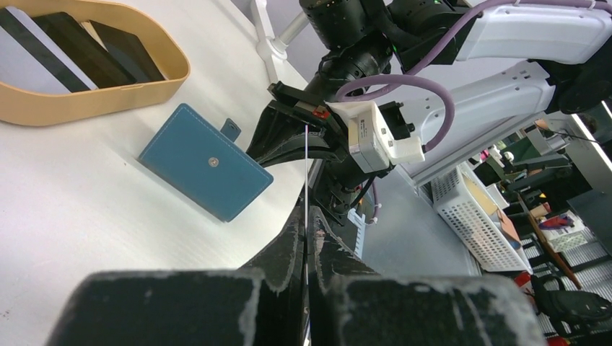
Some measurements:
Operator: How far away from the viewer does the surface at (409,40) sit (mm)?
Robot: 305 mm, roughly.
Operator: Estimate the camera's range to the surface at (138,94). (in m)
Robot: Roughly 0.291 m.
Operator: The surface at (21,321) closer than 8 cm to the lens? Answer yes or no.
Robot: No
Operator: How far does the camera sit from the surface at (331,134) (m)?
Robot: Around 0.309 m.
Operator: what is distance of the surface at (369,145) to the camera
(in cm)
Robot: That's 25.8 cm.
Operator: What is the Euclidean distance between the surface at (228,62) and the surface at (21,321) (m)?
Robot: About 0.413 m.
